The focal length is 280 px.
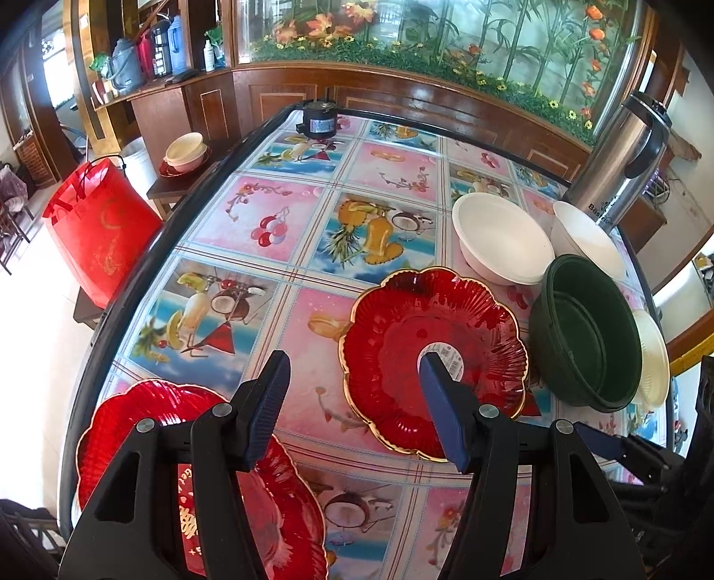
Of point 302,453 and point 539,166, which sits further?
point 539,166

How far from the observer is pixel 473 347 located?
8.80 inches

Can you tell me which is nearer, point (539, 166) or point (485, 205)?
point (485, 205)

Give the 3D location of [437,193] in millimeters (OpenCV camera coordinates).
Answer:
(113, -132, 344)

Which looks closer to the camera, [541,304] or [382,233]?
[541,304]

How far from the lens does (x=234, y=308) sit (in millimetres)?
230

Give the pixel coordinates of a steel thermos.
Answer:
[625, 151]

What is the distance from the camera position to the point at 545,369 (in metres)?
0.196

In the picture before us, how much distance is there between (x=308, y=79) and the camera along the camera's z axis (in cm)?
87.9

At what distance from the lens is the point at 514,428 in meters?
0.064

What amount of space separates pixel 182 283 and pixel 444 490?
300 mm

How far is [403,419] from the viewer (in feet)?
0.613

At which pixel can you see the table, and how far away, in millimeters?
(276, 231), 281 millimeters

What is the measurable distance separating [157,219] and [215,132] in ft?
2.754

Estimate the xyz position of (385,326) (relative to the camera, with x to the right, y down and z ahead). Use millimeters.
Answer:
(26, 28, 221)

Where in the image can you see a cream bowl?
(651, 352)

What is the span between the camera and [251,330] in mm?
221

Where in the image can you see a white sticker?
(447,358)

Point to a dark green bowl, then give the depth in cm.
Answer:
(584, 329), 24.7 cm

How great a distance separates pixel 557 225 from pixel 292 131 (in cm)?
43.4

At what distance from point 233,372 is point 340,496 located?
0.127m

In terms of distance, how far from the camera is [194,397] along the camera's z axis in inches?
5.80

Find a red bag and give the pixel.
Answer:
[97,231]
